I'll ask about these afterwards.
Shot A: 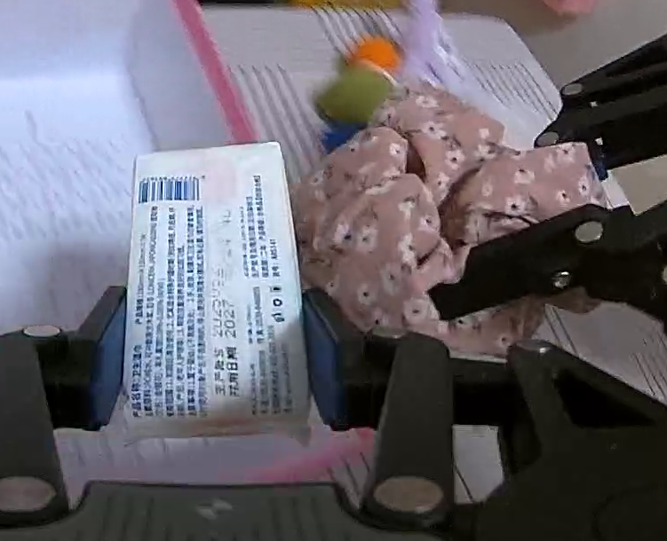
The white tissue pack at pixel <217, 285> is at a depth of 150 mm.
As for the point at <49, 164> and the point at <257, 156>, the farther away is the point at <49, 164>.
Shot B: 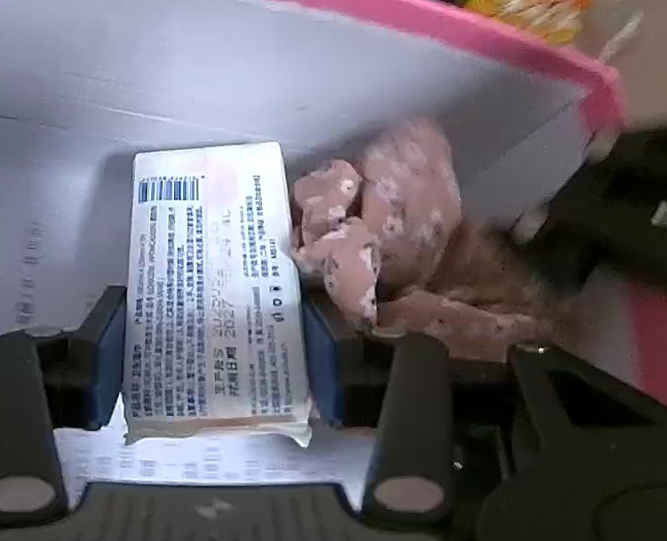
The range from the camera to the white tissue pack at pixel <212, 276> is 152 mm.
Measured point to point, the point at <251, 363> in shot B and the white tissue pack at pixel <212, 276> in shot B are 24 mm apart.
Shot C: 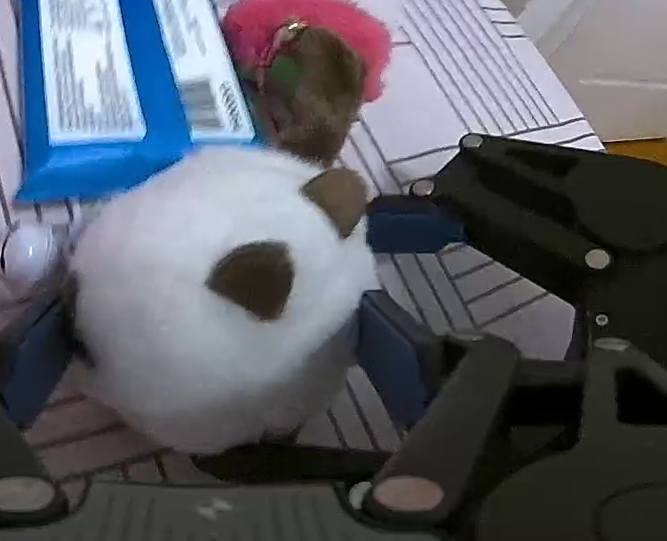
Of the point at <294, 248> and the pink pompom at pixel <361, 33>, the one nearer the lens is the point at <294, 248>.
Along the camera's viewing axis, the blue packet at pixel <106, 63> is 199 mm out.
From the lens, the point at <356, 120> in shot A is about 417 mm away.
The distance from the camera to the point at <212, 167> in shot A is 170 mm.
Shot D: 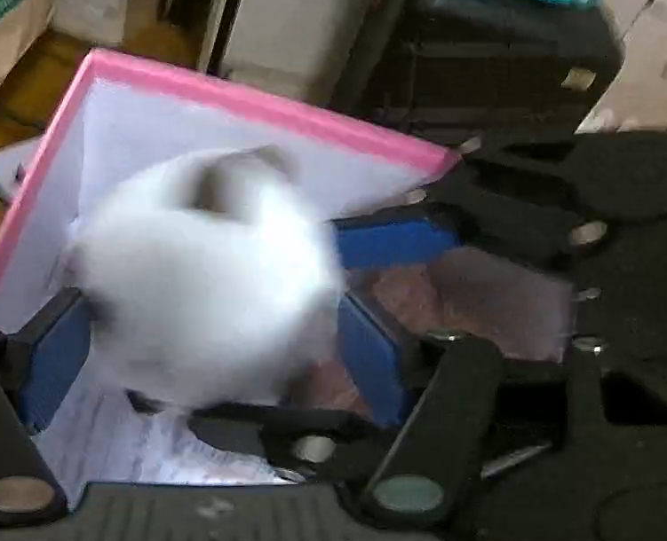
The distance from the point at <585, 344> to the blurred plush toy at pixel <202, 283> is 84 mm.
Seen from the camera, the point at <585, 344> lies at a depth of 106 mm.
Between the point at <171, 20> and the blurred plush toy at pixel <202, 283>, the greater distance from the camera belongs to the point at <171, 20>.
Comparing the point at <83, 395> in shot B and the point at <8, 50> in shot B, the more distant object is the point at <8, 50> in shot B.
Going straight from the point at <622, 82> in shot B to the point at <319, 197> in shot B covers 1164 mm.
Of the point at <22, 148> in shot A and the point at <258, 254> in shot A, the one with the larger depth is the point at <22, 148> in shot A.
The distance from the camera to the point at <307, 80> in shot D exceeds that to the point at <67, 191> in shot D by 886 mm.
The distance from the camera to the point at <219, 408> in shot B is 136 mm.
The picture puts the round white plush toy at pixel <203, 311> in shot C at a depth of 127 mm.
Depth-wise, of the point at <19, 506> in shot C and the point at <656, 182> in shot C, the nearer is the point at <19, 506> in shot C.
